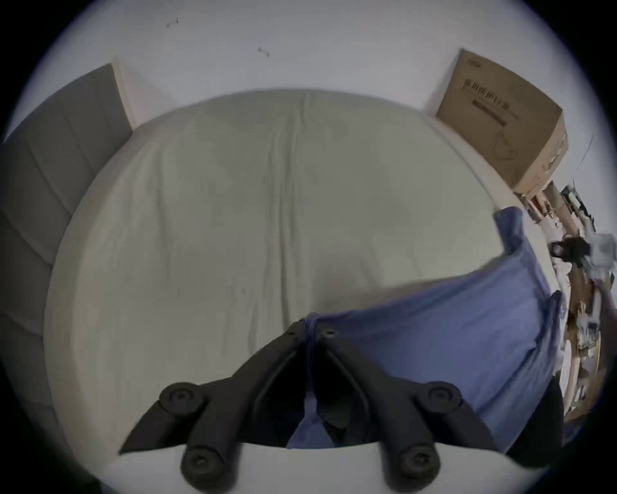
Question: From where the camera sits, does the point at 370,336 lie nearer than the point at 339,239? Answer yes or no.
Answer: yes

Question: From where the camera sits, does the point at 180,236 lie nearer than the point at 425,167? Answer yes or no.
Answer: yes

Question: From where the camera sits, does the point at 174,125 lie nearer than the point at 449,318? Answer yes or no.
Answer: no

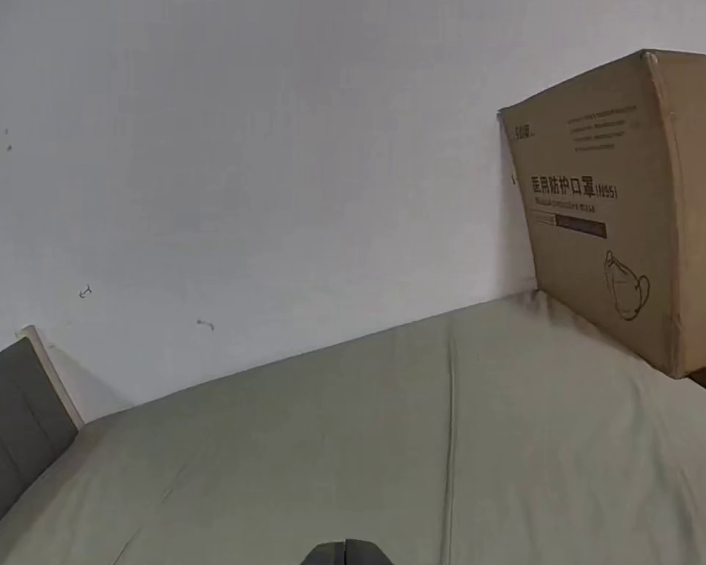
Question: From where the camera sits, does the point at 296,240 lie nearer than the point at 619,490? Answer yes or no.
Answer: no

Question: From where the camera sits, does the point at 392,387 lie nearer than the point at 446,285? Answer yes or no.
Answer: yes

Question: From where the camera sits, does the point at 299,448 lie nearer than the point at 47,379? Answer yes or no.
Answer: yes

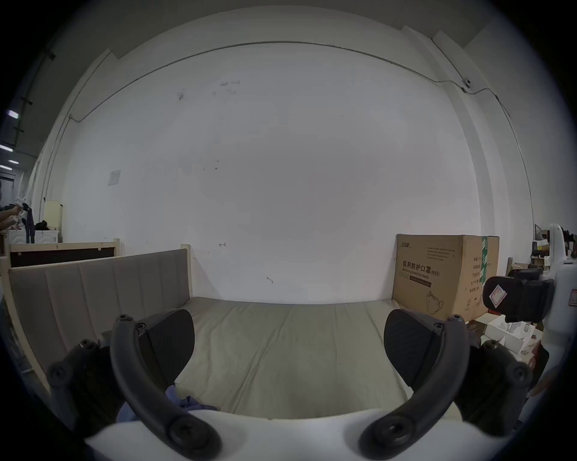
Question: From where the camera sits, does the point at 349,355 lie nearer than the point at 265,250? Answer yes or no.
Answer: yes

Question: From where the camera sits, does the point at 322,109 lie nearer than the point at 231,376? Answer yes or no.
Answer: no

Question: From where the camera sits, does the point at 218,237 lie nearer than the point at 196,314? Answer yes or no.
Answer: no

